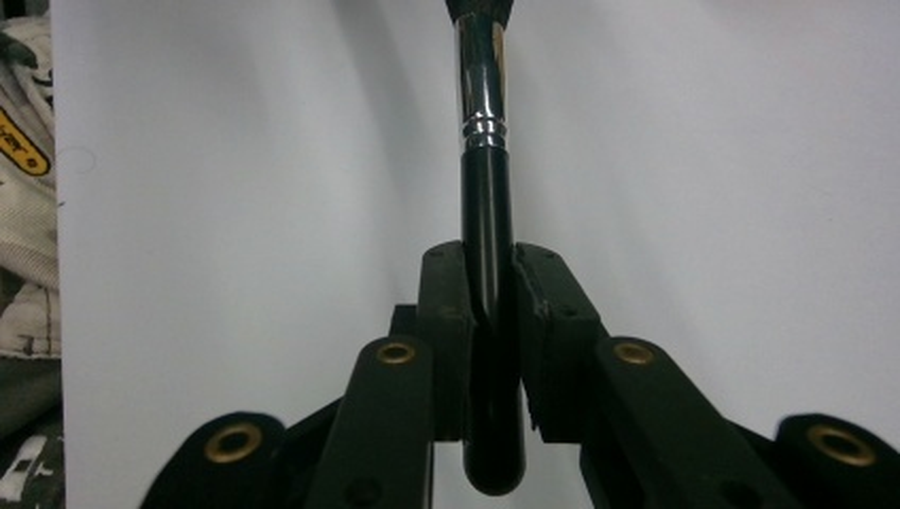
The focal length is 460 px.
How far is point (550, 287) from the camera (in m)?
0.080
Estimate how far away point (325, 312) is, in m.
0.151
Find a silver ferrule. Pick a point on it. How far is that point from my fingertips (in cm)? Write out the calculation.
Where the fingertips would meet: at (485, 280), depth ~ 11.2 cm
Silver ferrule: at (478, 30), depth ~ 10.7 cm
Ahead = object depth - fingertip depth = 10.7 - 11.2 = -0.5 cm
Right of the fingertips ~ -0.2 cm
Down from the fingertips ~ -5.9 cm
Straight-line distance = sqrt(ahead**2 + right**2 + down**2) = sqrt((-0.5)**2 + (-0.2)**2 + (-5.9)**2) = 5.9 cm
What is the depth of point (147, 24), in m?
0.193
